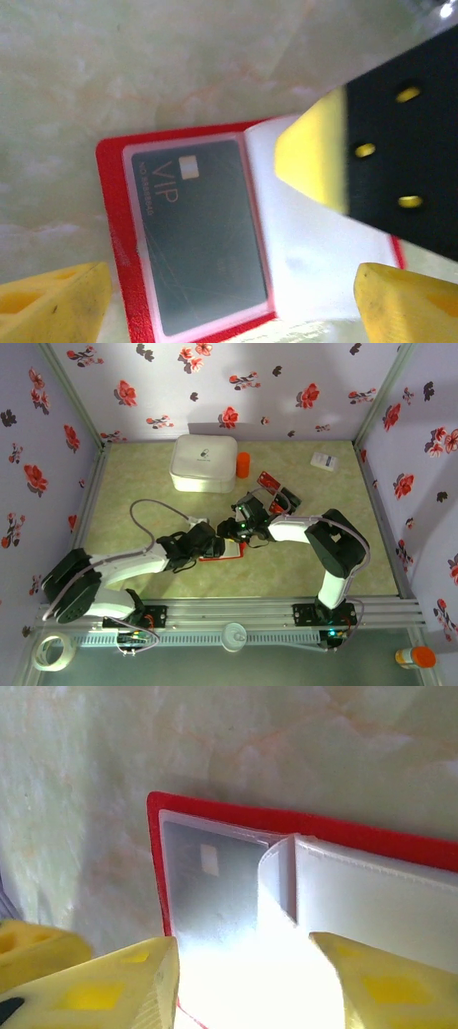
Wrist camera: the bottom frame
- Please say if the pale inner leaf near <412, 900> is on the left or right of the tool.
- I'd say right.
